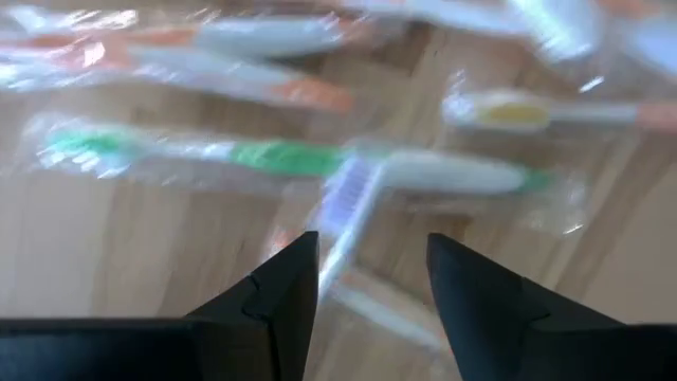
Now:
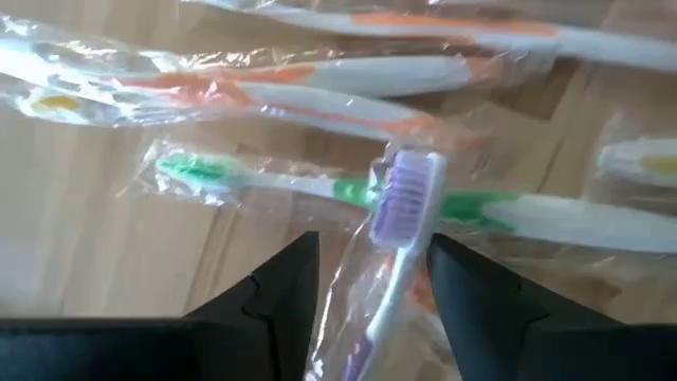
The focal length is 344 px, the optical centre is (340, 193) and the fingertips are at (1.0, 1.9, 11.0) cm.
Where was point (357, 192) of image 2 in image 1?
[252, 156]
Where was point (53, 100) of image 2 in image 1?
out of view
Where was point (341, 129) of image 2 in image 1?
[232, 92]
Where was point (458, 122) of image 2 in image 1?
[335, 80]
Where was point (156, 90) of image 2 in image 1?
[32, 51]
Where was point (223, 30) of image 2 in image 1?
out of view
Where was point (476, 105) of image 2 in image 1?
[349, 64]
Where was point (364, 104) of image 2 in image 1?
[252, 66]
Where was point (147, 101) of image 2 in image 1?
[23, 62]
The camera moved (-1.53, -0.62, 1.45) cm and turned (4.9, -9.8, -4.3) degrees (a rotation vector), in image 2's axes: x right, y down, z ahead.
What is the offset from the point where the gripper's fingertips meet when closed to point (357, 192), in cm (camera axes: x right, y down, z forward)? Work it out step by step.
Same point in image 1: (252, 156)
Lens distortion: small
Without the rotation = (252, 156) rotated by (-4.9, 9.8, 4.3) degrees = (315, 182)
Parallax in x = 315 - 357 = -42 px
Pixels from centre = 315 - 340 = -25 px
Depth = (focal length × move right - pixels from centre × move ahead) / parallax = (344 × (-1.53) - (-25) × 1.45) / (-42) = (-526.32 - (-36.25)) / (-42) = -490.07 / (-42) = 11.7 cm
Right of the camera = (x - centre x) × depth / focal length = (357 - 340) × 11.7 / 344 = 0.6 cm
Down from the camera = (y - centre y) × depth / focal length = (192 - 193) × 11.7 / 344 = 0.0 cm
Offset = (right, down, depth) - fingertips = (0.6, 0.0, 11.7) - (1.0, 1.9, 11.0) = (-0.4, -1.9, 0.7) cm
Between the fingers? maybe
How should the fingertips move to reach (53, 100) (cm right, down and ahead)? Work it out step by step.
Same point in image 1: out of view, so can't triangulate
Depth by eye ≈ 12.7 cm
Right of the camera ≈ -10.8 cm
Down from the camera ≈ -3.5 cm
Offset = (right, down, depth) - fingertips = (-10.8, -3.5, 12.7) - (1.0, 1.9, 11.0) = (-11.8, -5.4, 1.7) cm
Between the fingers? no
